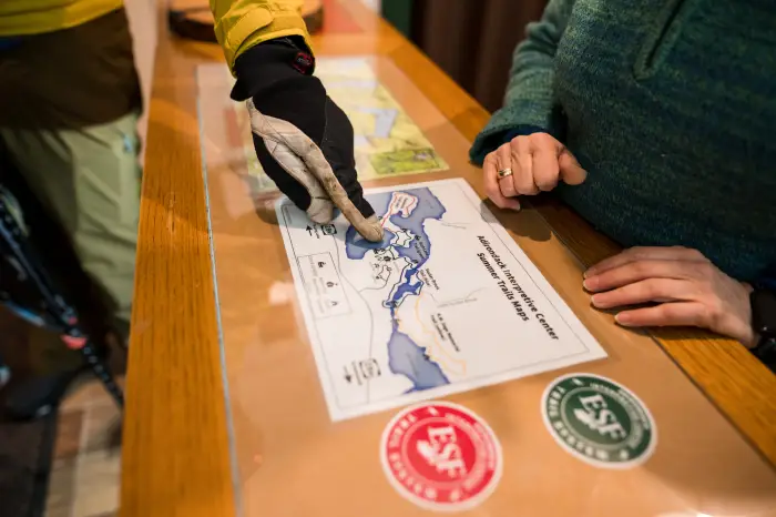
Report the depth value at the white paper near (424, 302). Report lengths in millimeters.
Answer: 550 mm
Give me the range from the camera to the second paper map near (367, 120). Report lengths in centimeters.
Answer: 82.3 cm
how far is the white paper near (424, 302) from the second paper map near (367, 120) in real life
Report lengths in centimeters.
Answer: 34.4 cm
